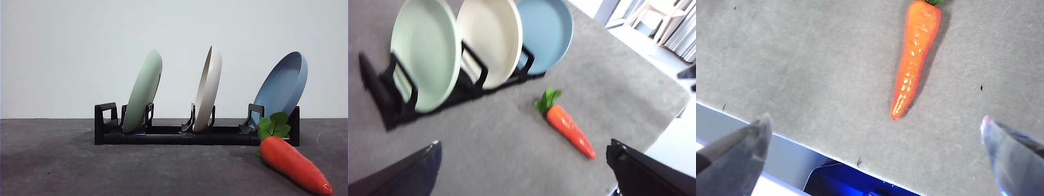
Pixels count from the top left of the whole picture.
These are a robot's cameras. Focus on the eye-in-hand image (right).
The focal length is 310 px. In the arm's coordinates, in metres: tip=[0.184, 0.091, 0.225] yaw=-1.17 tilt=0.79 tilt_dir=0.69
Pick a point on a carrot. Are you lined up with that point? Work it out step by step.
Carrot: at (917, 55)
Where the gripper would land if lowered vertically: (934, 163)
Error right in the picture: about -0.010 m
Error up in the picture: about 0.116 m
Picture right, in the arm's axes = (cos(yaw), sin(yaw)) = (cos(-1.17), sin(-1.17)) = (0.390, -0.921)
Picture up, in the arm's axes = (-sin(yaw), cos(yaw)) = (0.921, 0.390)
Move = error right * picture right + error up * picture up = -0.010 * (0.390, -0.921) + 0.116 * (0.921, 0.390) = (0.103, 0.054) m
New position = tip + move = (0.184, 0.091) + (0.103, 0.054) = (0.287, 0.145) m
Length of the move = sqrt(0.103^2 + 0.054^2) = 0.116 m
Lined up (within 0.02 m)? 0.116 >= 0.02, so no
